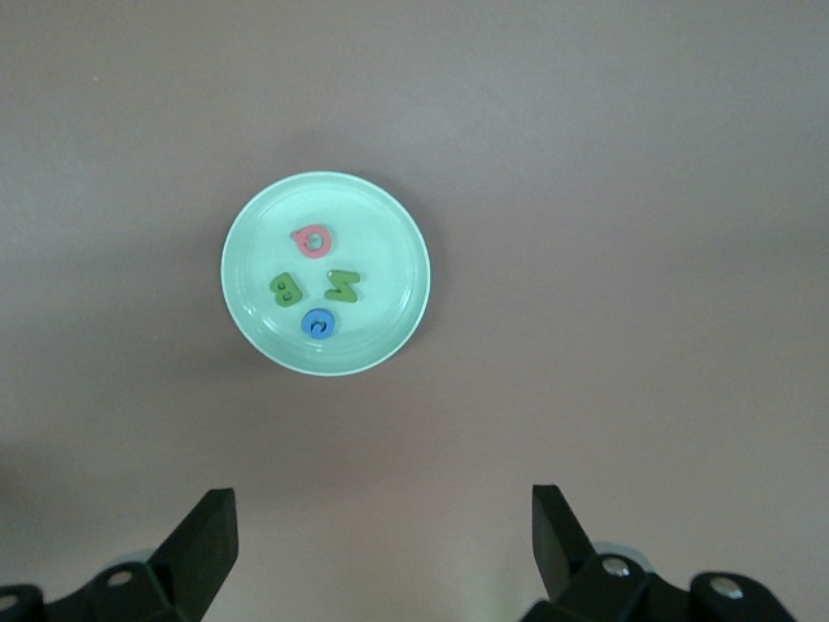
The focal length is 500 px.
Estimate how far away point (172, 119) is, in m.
0.46
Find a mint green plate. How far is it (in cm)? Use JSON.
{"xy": [378, 245], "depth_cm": 49.3}
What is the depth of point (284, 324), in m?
0.51
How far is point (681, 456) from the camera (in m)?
0.58
